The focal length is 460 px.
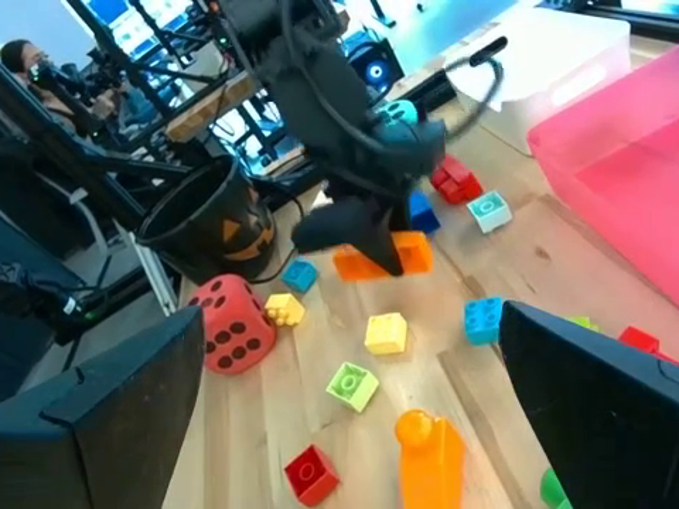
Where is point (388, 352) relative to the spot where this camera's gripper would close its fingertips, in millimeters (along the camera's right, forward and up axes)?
(39, 319, -73)

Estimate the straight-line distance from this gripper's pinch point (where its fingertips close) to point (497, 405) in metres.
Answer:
0.280

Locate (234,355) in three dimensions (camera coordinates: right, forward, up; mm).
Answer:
(-115, 499, -110)

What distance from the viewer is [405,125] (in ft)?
1.220

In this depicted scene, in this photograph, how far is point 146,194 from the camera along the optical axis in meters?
0.713

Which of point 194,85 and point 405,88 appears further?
point 194,85

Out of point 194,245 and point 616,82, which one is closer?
point 616,82

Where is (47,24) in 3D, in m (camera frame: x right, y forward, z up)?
(-2.187, 3.311, 1.721)

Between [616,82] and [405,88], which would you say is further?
[405,88]

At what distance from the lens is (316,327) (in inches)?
20.05

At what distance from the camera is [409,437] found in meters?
0.304

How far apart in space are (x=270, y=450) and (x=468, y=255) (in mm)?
268

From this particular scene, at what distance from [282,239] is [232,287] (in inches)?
7.51

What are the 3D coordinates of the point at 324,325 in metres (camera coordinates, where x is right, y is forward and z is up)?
(-0.017, 0.503, -0.078)

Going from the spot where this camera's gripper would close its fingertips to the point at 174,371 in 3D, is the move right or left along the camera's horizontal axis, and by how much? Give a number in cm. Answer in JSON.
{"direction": "left", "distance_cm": 3.7}

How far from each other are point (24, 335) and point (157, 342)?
3525 millimetres

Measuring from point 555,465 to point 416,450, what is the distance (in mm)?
231

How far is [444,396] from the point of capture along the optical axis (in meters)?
0.375

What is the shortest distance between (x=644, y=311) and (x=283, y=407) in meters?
0.316

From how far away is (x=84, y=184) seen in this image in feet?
2.187

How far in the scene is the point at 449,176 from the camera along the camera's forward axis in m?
0.534

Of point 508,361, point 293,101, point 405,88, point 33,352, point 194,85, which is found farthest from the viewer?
point 33,352

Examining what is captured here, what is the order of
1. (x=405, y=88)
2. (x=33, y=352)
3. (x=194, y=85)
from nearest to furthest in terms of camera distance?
1. (x=405, y=88)
2. (x=194, y=85)
3. (x=33, y=352)

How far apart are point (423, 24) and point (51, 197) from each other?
10.004 ft

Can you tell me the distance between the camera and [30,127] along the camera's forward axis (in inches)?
23.85

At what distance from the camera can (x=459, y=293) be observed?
441 millimetres

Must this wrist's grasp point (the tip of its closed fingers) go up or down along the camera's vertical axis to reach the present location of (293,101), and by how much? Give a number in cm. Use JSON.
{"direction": "up", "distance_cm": 12.4}
